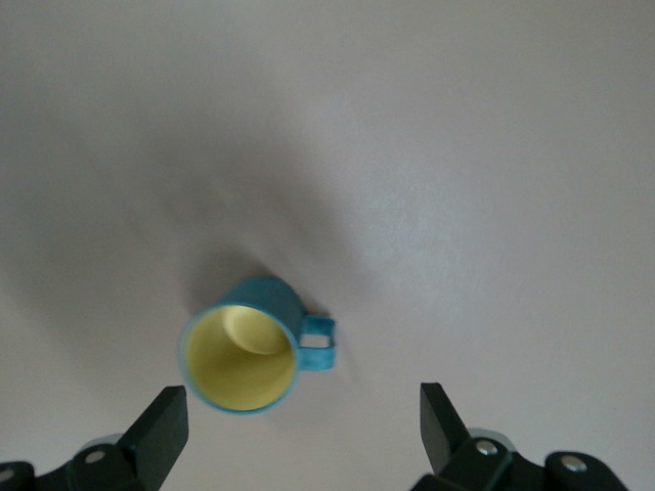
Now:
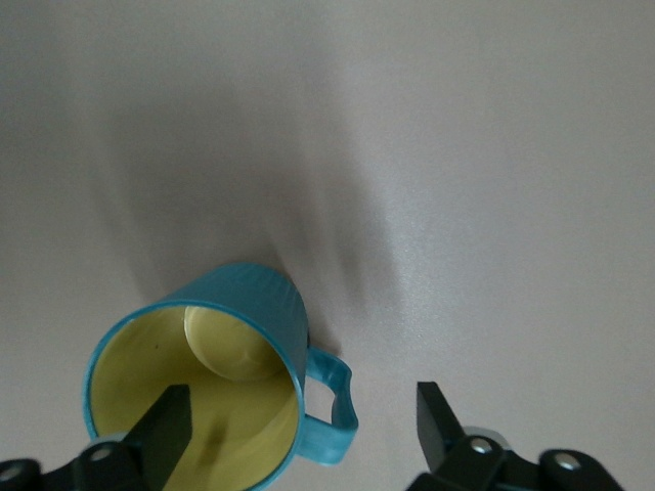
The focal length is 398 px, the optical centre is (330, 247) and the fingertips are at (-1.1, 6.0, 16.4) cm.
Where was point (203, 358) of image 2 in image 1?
[241, 342]
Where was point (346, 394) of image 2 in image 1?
[331, 333]
